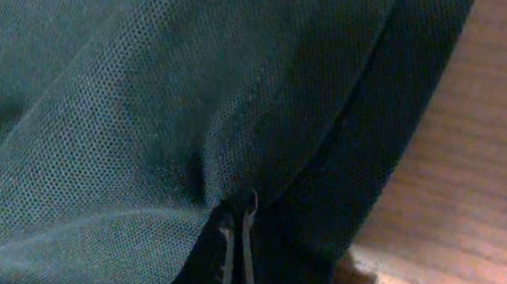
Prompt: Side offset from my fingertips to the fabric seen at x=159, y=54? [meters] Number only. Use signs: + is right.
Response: -0.019

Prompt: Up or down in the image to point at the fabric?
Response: up

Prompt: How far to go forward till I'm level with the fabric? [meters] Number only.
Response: 0.014

